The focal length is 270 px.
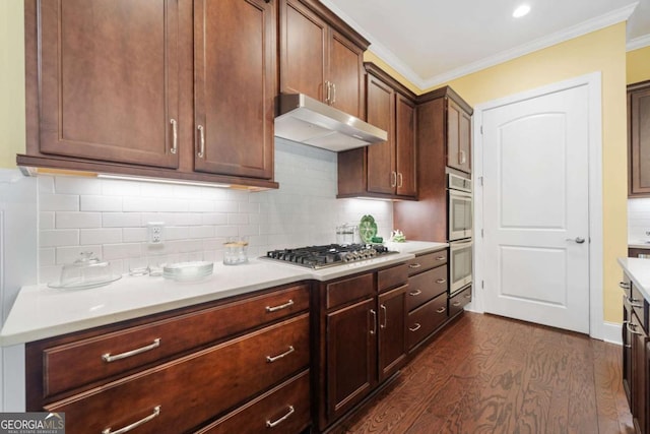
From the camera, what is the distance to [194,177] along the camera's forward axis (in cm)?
138

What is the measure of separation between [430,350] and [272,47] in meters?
2.72

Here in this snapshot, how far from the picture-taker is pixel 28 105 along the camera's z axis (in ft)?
3.15

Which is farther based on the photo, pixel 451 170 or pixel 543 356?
pixel 451 170

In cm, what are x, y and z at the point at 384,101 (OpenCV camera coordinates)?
(58, -112, 266)

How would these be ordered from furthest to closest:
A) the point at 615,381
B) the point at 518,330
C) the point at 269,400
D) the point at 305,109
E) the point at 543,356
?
the point at 518,330 → the point at 543,356 → the point at 615,381 → the point at 305,109 → the point at 269,400

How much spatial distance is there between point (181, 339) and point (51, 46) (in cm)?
116

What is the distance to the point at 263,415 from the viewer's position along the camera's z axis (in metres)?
1.25

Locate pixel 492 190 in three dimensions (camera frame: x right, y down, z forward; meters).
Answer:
(2.03, -0.32, 3.33)

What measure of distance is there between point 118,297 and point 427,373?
212 cm

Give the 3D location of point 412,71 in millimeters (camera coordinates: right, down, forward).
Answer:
(1179, -1950, 3684)

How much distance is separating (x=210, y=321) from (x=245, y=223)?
936mm

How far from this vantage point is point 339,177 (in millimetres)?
2631

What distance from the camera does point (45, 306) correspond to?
0.93 metres

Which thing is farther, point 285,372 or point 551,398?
point 551,398

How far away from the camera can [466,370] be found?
7.04 ft

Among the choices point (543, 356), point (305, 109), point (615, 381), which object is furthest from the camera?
point (543, 356)

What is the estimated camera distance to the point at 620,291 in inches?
101

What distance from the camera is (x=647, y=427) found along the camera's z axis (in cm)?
110

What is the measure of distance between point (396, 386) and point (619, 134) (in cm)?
305

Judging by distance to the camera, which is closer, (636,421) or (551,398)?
(636,421)

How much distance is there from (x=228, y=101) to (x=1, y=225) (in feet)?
3.60

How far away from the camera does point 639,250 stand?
9.12 feet
